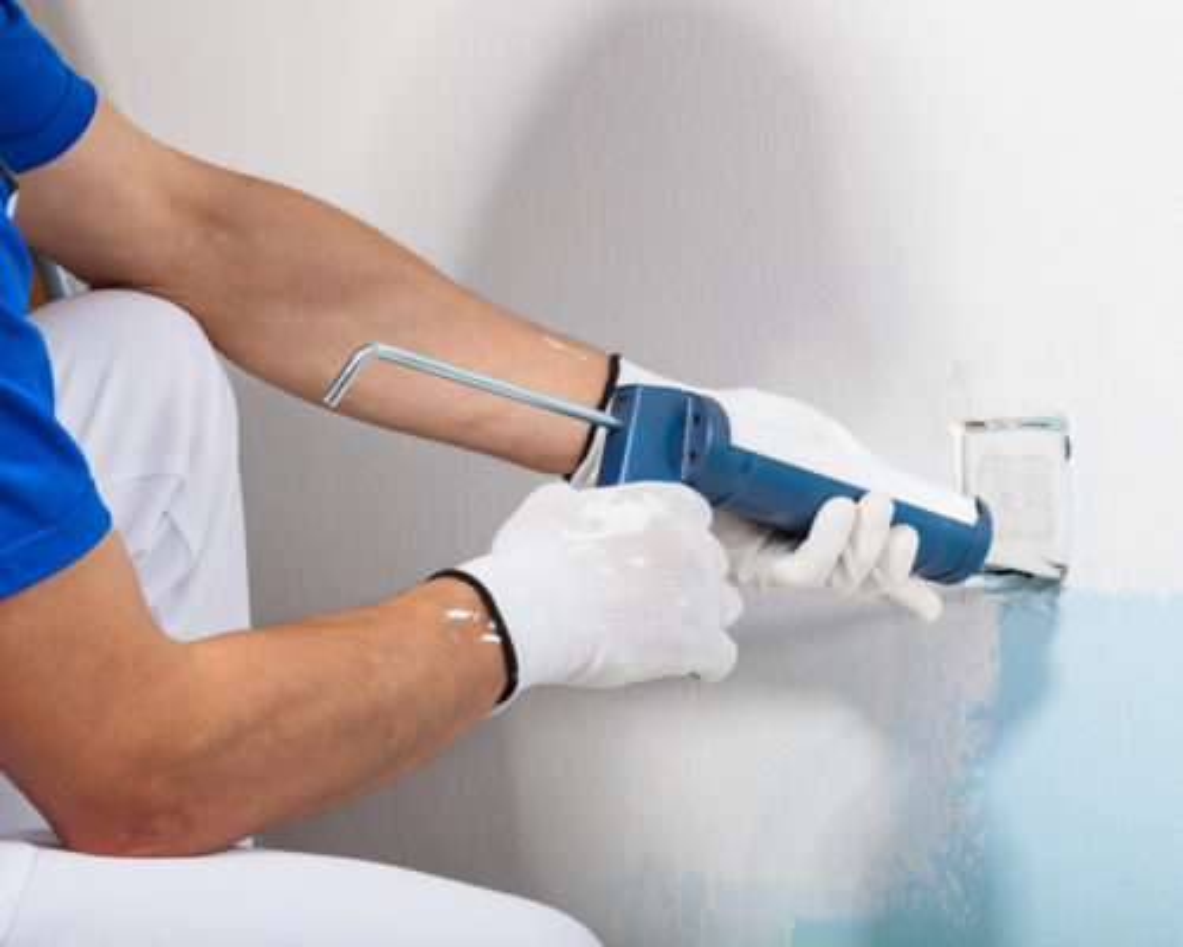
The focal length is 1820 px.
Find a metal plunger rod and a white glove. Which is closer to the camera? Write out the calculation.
Metal plunger rod: pixel (462, 379), depth ≈ 102.1 cm
White glove: pixel (836, 531), depth ≈ 114.7 cm
Compare the depths: 102.1 < 114.7
Answer: metal plunger rod
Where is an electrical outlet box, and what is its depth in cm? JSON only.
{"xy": [1020, 491], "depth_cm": 124.5}
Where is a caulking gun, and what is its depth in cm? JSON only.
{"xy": [737, 462], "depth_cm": 112.0}
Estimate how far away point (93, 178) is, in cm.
121.1
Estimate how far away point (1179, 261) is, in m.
1.173
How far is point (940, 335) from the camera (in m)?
1.272
